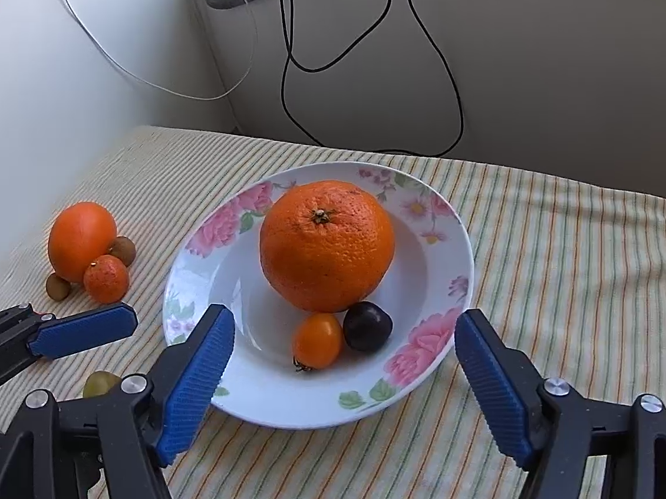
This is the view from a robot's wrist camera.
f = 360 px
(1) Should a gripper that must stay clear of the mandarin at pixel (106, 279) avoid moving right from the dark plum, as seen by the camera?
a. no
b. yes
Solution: a
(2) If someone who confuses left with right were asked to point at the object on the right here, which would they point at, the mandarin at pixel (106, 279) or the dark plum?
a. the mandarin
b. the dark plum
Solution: a
